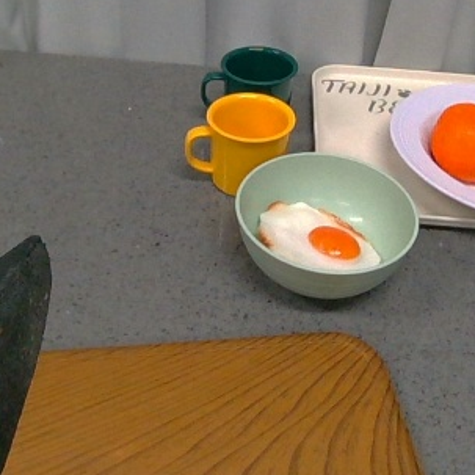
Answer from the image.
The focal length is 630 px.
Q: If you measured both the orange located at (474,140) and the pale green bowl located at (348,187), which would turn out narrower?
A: the orange
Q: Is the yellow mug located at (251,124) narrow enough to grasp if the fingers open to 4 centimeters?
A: nope
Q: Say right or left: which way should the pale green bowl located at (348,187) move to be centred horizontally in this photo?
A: left
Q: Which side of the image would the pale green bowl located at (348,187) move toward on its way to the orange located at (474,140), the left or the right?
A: right
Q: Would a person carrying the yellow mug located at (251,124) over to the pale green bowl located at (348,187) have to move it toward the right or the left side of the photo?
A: right
